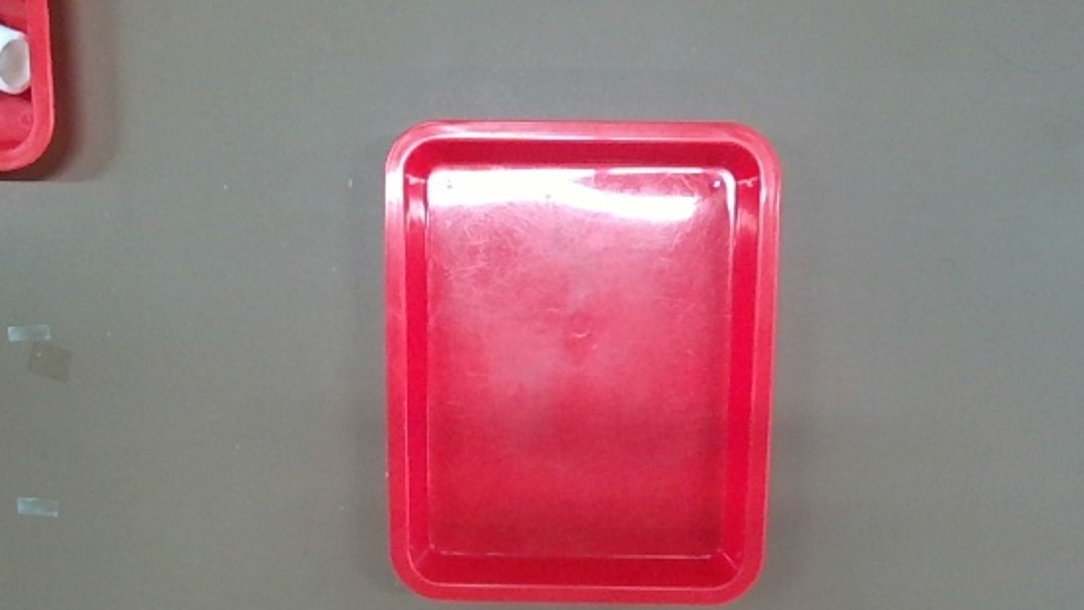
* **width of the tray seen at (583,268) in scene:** 26 cm.
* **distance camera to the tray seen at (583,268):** 54 cm.
